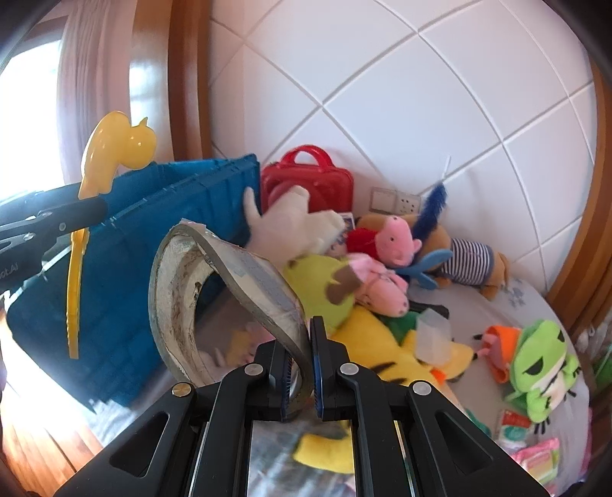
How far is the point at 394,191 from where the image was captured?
70.4 cm

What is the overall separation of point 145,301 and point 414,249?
20.45 inches

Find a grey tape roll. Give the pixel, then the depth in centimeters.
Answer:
(214, 290), 46.7 centimeters

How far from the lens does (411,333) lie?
34.0 centimetres

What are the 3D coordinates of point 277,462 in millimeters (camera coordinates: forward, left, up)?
(259, 37, -305)

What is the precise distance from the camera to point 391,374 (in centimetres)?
26.3

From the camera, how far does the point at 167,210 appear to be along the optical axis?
30.1cm

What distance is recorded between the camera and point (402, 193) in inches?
27.44

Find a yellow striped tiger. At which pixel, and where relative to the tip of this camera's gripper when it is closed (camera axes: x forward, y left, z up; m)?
(382,344), offset (0.180, -0.115, -0.082)

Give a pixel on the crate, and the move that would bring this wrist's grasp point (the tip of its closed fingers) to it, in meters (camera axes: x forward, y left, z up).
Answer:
[114, 286], offset (0.100, 0.237, 0.004)

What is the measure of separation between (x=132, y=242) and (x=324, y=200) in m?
0.520

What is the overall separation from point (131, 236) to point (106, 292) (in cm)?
8.0

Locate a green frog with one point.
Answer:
(543,363)

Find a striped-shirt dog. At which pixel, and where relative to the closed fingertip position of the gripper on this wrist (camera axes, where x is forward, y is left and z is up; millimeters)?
[466,260], offset (405, -455, 40)

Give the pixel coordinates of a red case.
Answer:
(310, 183)

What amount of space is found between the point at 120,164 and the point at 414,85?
2.468 feet

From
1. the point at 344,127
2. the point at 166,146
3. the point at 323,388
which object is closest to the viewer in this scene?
the point at 323,388

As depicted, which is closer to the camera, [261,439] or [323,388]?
[323,388]

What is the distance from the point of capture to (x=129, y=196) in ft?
1.798

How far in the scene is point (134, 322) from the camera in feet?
0.875

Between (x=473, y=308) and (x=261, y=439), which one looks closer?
(x=261, y=439)

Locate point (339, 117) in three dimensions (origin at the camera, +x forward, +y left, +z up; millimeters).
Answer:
(644, -120, 460)

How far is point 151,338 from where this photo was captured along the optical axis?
30.3 cm
